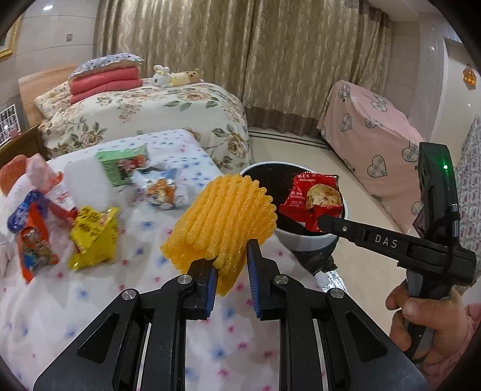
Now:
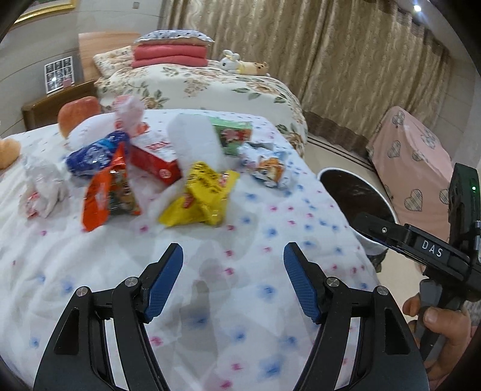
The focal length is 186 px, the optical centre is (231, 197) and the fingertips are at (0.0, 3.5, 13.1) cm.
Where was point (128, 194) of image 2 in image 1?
[42, 248]
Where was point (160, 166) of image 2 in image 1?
[66, 214]
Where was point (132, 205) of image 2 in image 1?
[48, 256]
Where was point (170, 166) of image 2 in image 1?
[71, 213]
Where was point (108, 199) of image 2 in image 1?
[31, 255]
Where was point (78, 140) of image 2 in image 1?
[13, 203]
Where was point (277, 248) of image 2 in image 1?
[165, 276]
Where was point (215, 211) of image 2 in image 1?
[99, 251]
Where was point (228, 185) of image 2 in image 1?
[107, 224]
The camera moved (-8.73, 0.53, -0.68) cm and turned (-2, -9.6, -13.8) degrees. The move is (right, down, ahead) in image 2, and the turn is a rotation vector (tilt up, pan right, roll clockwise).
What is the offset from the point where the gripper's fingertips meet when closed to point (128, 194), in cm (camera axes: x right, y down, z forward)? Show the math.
Match in image 1: (42, 248)
Lens distortion: too large to triangulate
Estimated depth ≈ 14.3 cm
Right of the camera ≈ -8.9 cm
Down from the camera ≈ -0.3 cm
Offset = (right, down, depth) - fingertips = (-8.9, -0.3, 14.3) - (0.0, 3.5, 13.1) = (-8.9, -3.8, 1.2) cm
Would closing now pinch that exact spot? no
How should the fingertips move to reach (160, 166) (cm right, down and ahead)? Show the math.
Match in image 1: (66, 214)
Lens distortion: too large to triangulate
Estimated depth ≈ 19.0 cm
Right of the camera ≈ -7.7 cm
Down from the camera ≈ -3.4 cm
Offset = (right, down, depth) - fingertips = (-7.7, -3.4, 19.0) - (0.0, 3.5, 13.1) = (-7.7, -6.9, 5.9) cm
Would closing now pinch that exact spot? no
